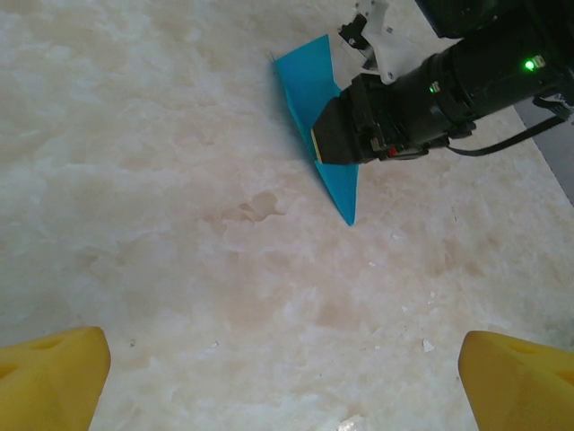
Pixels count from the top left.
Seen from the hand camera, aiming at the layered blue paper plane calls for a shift up.
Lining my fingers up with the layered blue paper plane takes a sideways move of 0.024m to the right.
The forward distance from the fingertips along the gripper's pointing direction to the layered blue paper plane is 0.350m.
